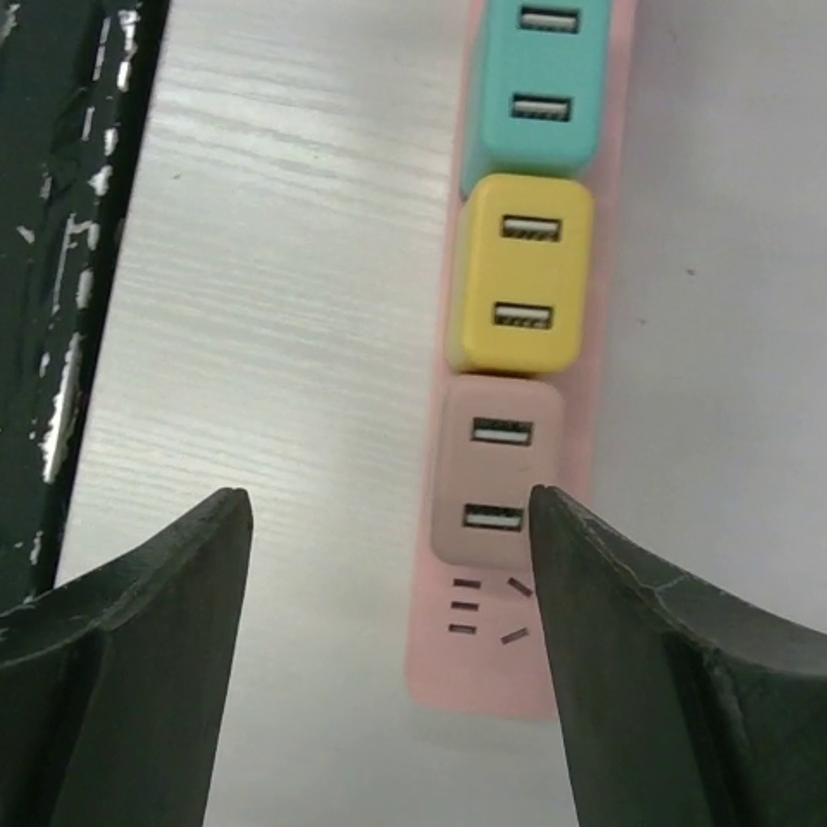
Operator: If we drive the gripper forward 60 mm, do the fingertips stop short of the point where they'd be even with the yellow plug at <522, 242>?
Robot: no
Operator: Which way does the yellow plug at <522, 242> have to go in the picture to reach the pink socket strip at <476, 638>? Up or down?
Robot: down
Operator: Would the gripper need to travel left to come in line with the yellow plug at <522, 242>, which stays still?
Robot: no
Operator: As seen in the frame, on which horizontal side of the pink socket strip at <476, 638> are the fingertips?
Robot: left
